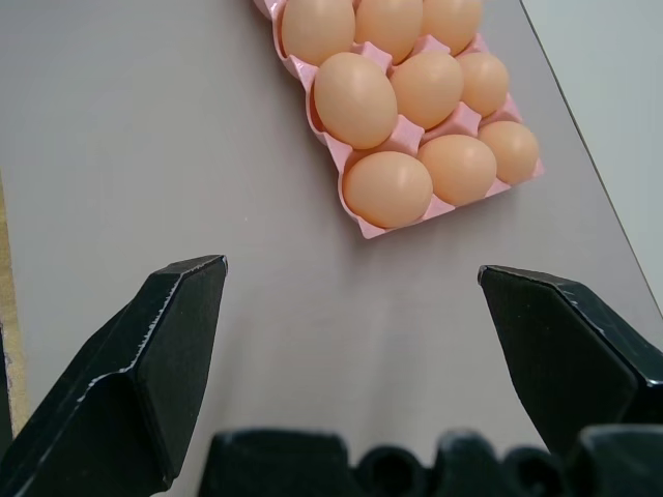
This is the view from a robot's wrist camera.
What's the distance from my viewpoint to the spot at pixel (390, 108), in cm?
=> 20.3 centimetres
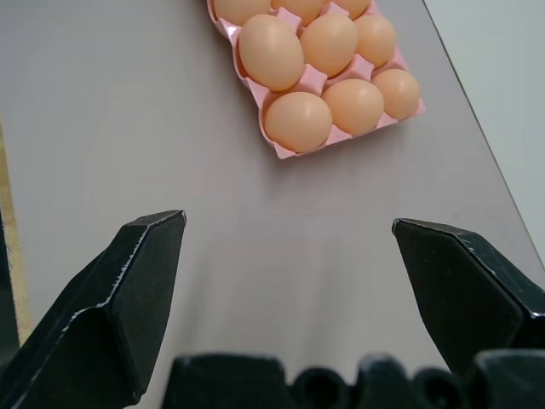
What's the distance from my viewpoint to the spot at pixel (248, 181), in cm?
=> 22.0 centimetres
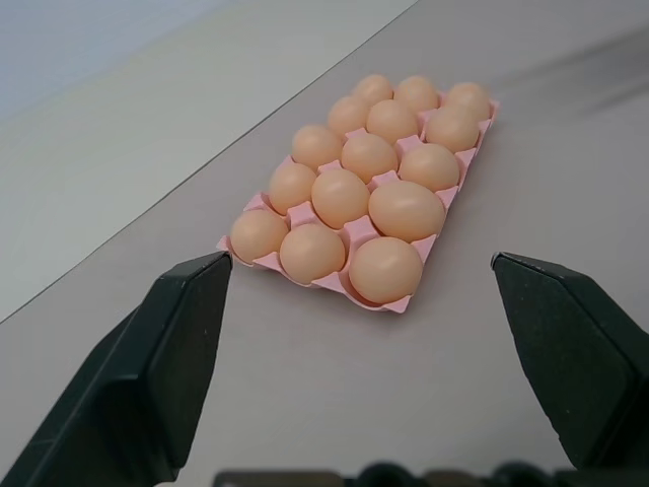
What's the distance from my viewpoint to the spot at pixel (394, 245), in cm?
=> 23.4 centimetres
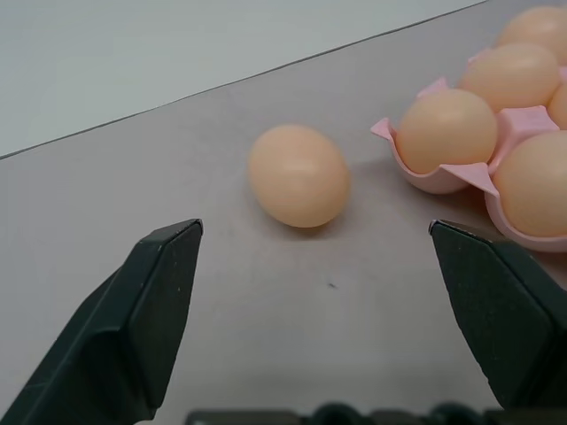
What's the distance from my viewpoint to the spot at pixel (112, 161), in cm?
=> 18.3 centimetres
